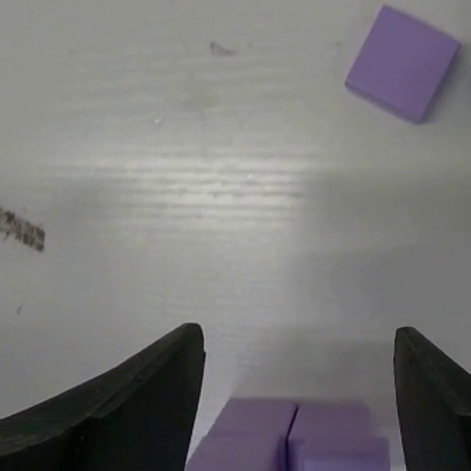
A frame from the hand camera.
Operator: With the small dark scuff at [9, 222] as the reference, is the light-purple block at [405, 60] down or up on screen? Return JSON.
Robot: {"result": "up"}
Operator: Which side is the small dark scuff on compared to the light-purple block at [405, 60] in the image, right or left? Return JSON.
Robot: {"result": "left"}
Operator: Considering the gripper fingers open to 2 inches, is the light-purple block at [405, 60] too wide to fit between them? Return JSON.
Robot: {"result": false}
